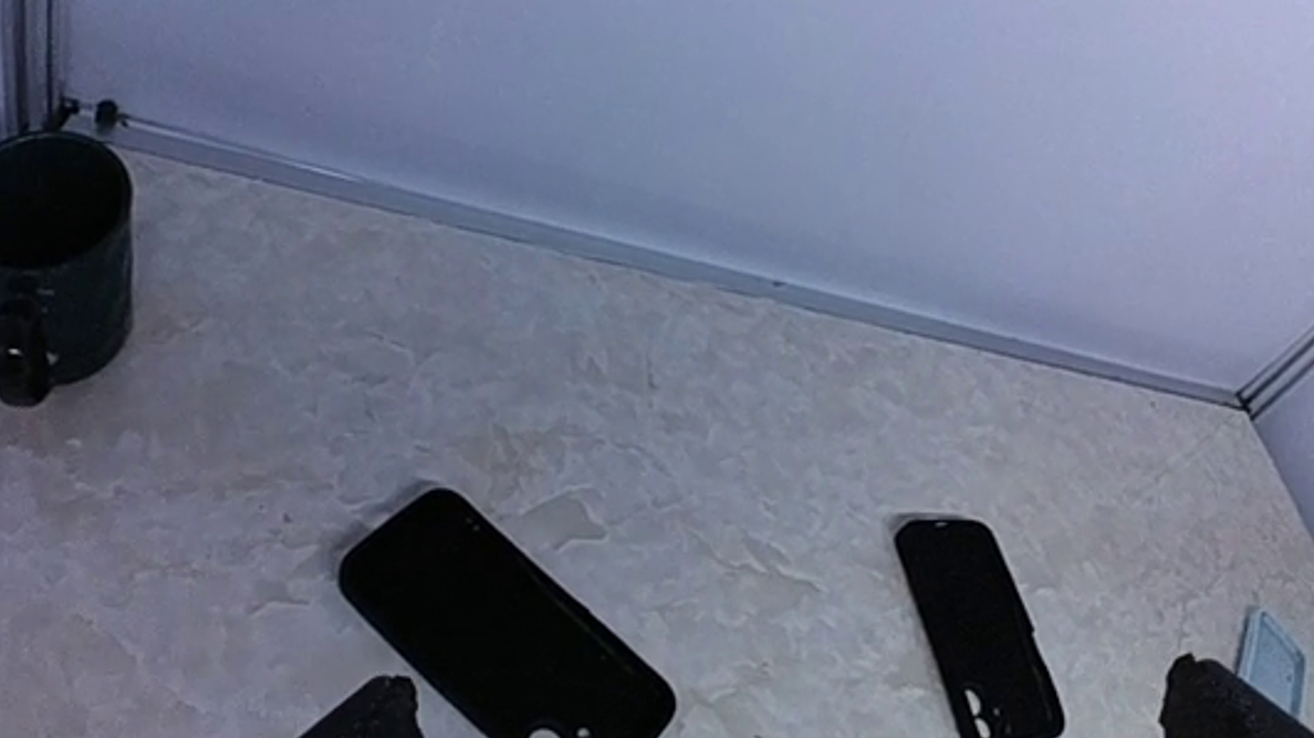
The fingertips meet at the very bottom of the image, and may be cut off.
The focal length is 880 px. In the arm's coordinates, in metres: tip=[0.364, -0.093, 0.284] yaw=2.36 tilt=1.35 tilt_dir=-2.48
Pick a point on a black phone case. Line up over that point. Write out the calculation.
Black phone case: pixel (468, 610)
Going straight down, the gripper lands: below the picture
Offset right in the picture ≈ -0.014 m
Offset up in the picture ≈ 0.140 m
Picture right, in the arm's axes = (cos(yaw), sin(yaw)) = (cos(2.36), sin(2.36)) = (-0.710, 0.704)
Picture up, in the arm's axes = (-sin(yaw), cos(yaw)) = (-0.704, -0.710)
Move = offset right × picture right + offset up × picture up = -0.014 × (-0.710, 0.704) + 0.140 × (-0.704, -0.710) = (-0.089, -0.109) m
Target = tip + move = (0.364, -0.093) + (-0.089, -0.109) = (0.275, -0.202) m
Length of the move = √((-0.089)² + (-0.109)²) = 0.141 m
Already lined up (within 0.02 m)? 0.141 ≥ 0.02, so no
